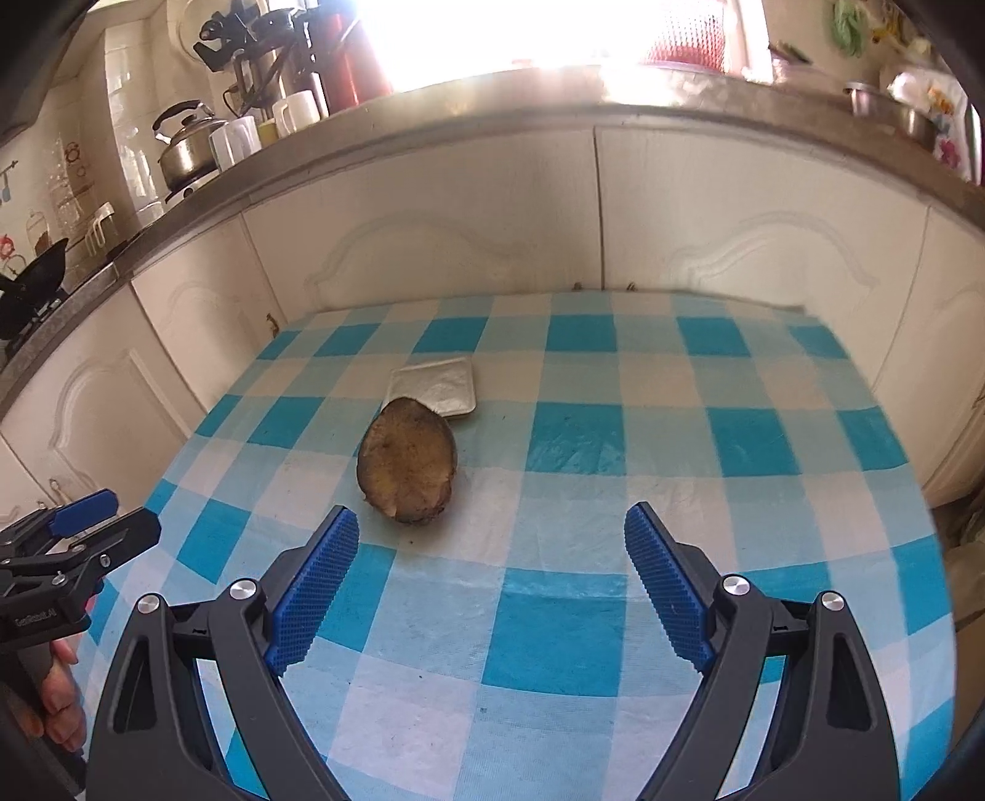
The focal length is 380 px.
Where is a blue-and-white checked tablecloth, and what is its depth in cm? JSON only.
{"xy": [554, 616], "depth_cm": 14.3}
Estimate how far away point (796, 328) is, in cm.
26.1
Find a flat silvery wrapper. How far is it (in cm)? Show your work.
Pixel: (437, 384)
Opposite edges: (384, 394), (474, 385)
Size in the image = sqrt((474 - 384)^2 + (394 - 385)^2) = 90 px
Real size ≈ 6.3 cm
Distance from the camera = focal length * real size / size in the image = 380 * 6.3 / 90 = 26.6 cm
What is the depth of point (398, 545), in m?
0.18
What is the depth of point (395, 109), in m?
0.23
